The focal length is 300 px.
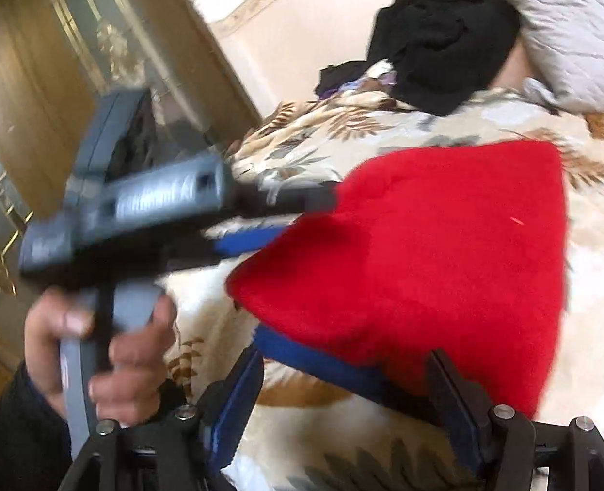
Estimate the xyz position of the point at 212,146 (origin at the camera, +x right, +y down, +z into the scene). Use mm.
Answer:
(-398, -434, 1217)

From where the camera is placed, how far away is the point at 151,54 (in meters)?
0.927

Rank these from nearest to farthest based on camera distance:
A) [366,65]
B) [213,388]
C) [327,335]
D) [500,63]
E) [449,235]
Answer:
[213,388] → [327,335] → [449,235] → [500,63] → [366,65]

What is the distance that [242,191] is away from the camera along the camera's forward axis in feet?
0.396

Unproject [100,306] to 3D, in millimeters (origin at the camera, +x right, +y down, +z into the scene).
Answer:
(-106, 28, 127)

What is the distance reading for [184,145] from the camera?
1.125 meters

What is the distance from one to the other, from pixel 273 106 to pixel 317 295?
1.328 meters

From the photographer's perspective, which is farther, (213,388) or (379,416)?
(379,416)

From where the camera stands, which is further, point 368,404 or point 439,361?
point 368,404

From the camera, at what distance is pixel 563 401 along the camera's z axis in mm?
96

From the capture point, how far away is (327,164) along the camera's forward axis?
45.6 cm

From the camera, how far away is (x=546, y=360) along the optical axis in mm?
94

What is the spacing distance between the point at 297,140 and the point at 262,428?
0.604 meters

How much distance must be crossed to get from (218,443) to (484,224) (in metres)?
0.185

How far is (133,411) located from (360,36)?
1.111 metres

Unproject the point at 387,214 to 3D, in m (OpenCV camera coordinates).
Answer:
(0.063, -0.024, 0.216)

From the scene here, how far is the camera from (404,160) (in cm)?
25.5

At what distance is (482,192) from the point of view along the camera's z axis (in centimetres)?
18.7

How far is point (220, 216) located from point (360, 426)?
141 millimetres

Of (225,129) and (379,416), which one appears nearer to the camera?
(379,416)

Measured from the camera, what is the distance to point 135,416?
122 mm

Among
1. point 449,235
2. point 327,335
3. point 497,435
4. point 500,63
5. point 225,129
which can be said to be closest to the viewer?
point 497,435

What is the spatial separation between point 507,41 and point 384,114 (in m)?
0.312
